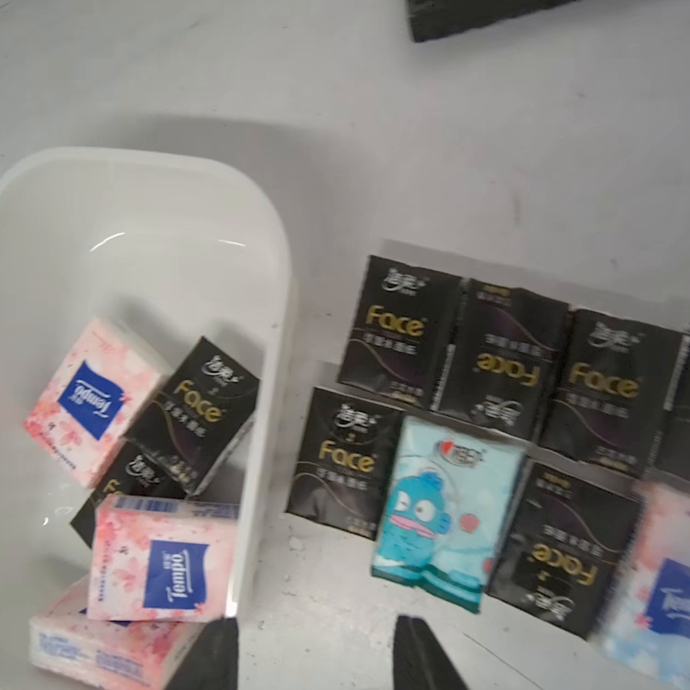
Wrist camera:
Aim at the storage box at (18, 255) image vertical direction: up
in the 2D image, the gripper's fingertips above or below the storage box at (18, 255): below
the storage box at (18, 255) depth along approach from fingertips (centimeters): 18.5
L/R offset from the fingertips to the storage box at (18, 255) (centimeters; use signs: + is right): -16.2
